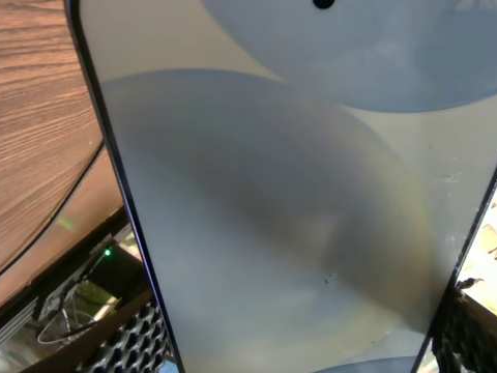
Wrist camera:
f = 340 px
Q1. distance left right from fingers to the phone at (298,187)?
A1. Right: 0.3 centimetres.

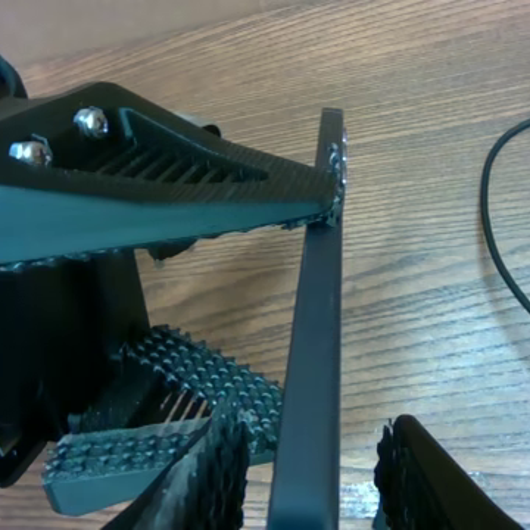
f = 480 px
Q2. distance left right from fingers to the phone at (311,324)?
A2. Left: 0.2 centimetres.

